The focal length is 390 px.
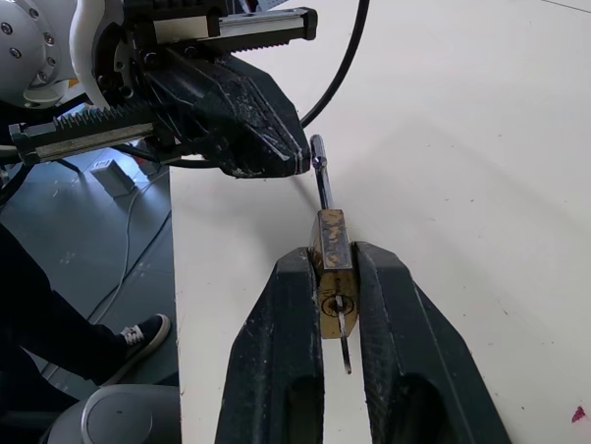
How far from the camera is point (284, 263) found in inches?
3.37

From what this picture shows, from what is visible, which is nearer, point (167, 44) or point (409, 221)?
point (167, 44)

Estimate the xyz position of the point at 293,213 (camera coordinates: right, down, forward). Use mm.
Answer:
(-2, -6, 264)

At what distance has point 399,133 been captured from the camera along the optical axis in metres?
0.29

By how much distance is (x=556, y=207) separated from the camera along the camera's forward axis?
0.661 ft

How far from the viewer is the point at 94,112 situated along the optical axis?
13.4cm

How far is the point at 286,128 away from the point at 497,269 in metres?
0.14

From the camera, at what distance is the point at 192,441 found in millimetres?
188

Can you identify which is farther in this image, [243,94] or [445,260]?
[445,260]

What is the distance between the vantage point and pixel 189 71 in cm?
12.0

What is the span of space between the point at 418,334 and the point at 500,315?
0.13m

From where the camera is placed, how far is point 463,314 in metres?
0.18

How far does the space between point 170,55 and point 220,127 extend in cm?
4.9

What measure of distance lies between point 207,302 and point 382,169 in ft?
0.48

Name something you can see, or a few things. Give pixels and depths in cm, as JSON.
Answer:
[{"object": "brass padlock", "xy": [333, 270], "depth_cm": 8.7}, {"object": "key", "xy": [343, 330], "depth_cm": 9.5}]

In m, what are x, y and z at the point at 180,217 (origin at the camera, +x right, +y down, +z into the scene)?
(-0.092, -0.004, 0.308)

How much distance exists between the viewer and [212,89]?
11.0 cm

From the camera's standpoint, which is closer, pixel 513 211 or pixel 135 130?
pixel 135 130
